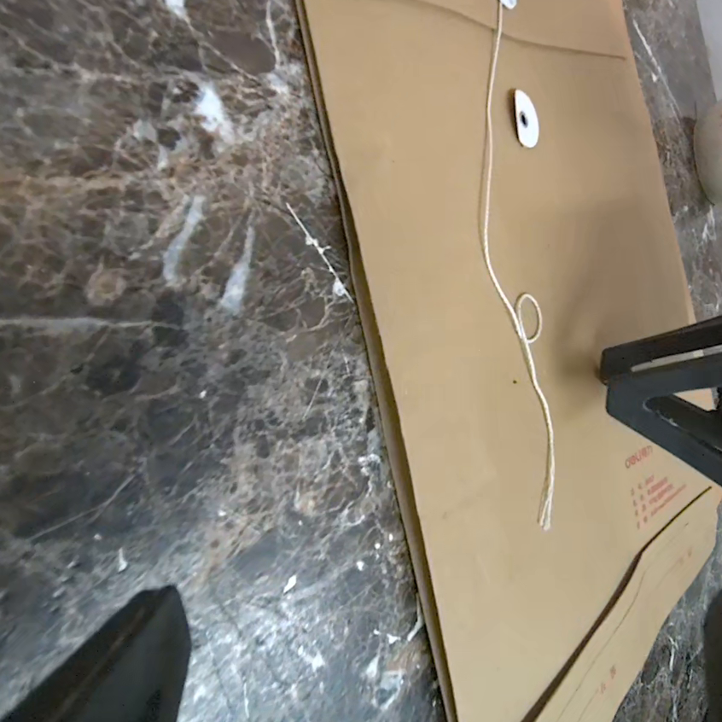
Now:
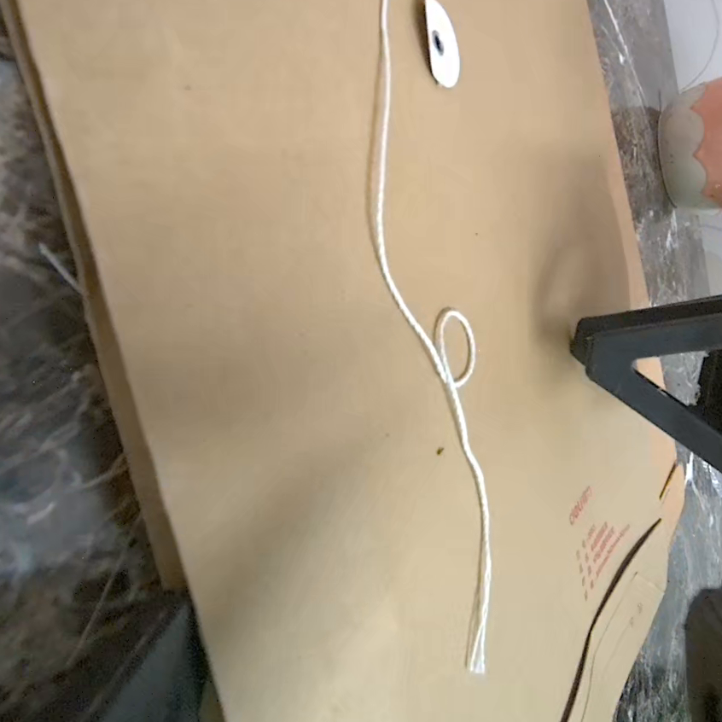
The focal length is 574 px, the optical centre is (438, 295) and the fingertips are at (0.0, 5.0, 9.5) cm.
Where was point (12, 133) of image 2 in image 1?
[274, 146]
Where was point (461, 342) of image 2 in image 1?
[532, 315]
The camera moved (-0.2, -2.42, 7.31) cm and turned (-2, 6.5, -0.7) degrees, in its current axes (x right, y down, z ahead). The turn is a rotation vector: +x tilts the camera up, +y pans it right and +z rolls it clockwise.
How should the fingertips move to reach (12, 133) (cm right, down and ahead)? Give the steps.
Match in image 1: (274, 146)
Lens distortion: small
Without the rotation = (274, 146) rotated by (2, -6.5, 0.7) degrees = (201, 115)
Disparity in x = 201 - 12 = 189 px
Pixels from centre = 201 - 438 = -237 px
Depth = (focal length * move right - pixels from centre * move ahead) / disparity = (574 * (-0.2) - (-237) * 7.31) / 189 = (-114.8 - (-1732.47)) / 189 = 1617.67 / 189 = 8.6 cm
Right of the camera = (x - centre x) * depth / focal length = (12 - 438) * 8.6 / 574 = -6.4 cm
Down from the camera = (y - centre y) * depth / focal length = (133 - 295) * 8.6 / 574 = -2.4 cm
Offset = (right, down, depth) - fingertips = (-6.4, -2.4, 8.6) - (0.0, 5.0, 9.5) = (-6.4, -7.4, -0.9) cm
If I closed now, would that point be between the fingertips? no
